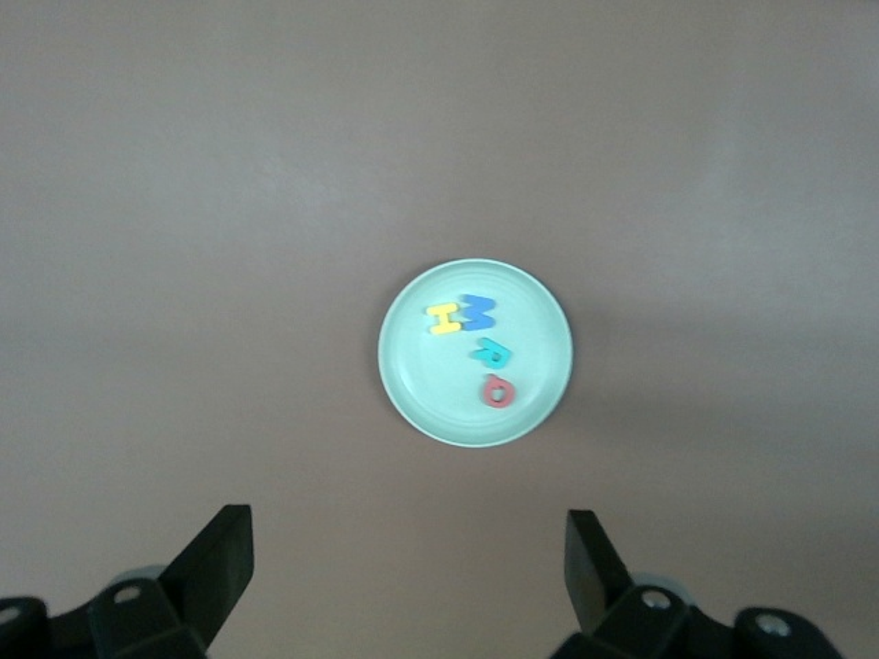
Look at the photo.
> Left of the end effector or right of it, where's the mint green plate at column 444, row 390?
For the mint green plate at column 444, row 390, it's right.
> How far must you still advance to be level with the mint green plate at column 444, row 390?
Close to 418 millimetres.
